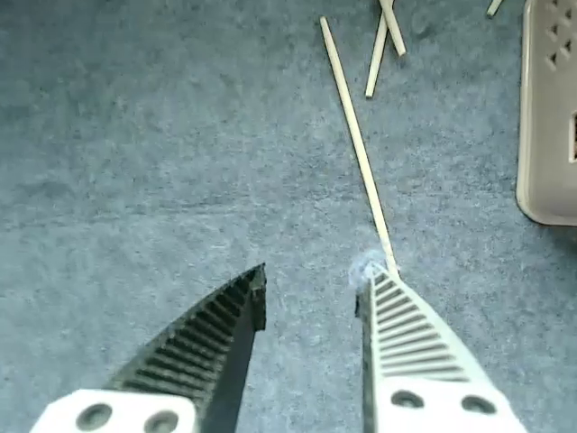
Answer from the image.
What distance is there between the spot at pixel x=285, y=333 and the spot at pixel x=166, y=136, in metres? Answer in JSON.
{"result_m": 0.153}

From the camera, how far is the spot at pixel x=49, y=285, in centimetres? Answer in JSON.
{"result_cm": 28.8}

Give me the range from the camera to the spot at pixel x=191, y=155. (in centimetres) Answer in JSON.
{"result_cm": 27.4}

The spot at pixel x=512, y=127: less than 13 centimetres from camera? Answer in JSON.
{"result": false}

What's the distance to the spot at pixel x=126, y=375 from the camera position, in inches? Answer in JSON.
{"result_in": 3.4}

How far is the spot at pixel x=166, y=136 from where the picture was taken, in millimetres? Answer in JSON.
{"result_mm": 278}

